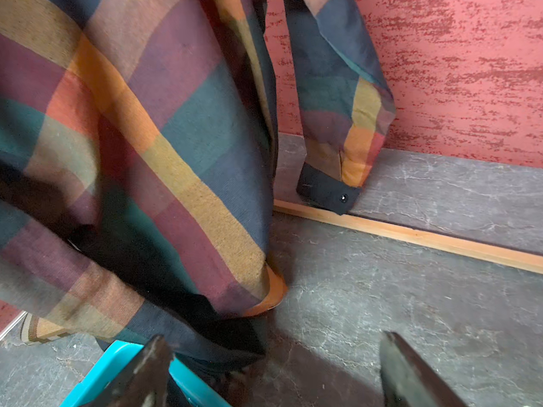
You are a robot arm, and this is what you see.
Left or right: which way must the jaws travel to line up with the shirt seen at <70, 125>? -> Left.
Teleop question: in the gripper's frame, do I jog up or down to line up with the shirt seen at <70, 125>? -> Up.
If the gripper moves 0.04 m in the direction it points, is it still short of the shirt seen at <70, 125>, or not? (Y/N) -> Y
